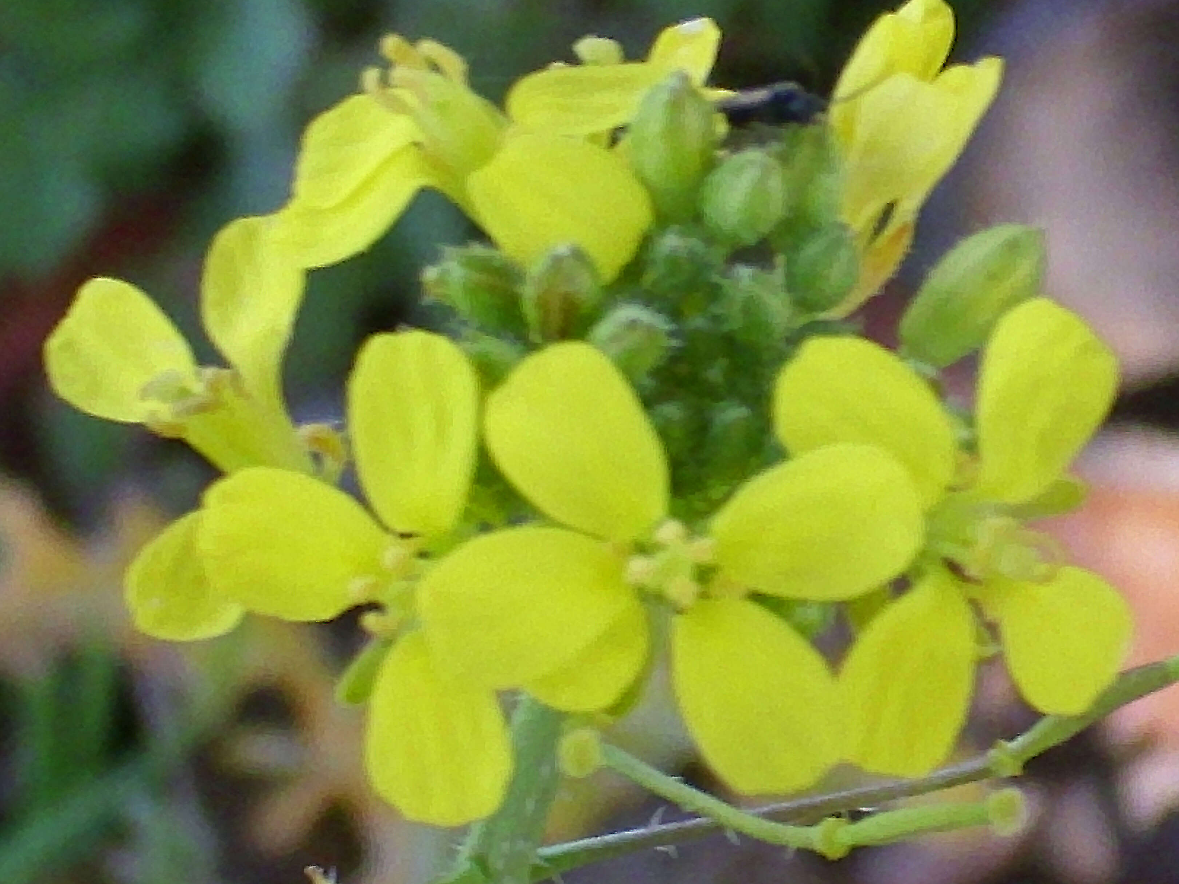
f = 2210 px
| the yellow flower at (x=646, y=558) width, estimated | 0.012 metres. |
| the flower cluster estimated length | 0.035 metres. |
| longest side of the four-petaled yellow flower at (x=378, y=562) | 0.016 metres. |
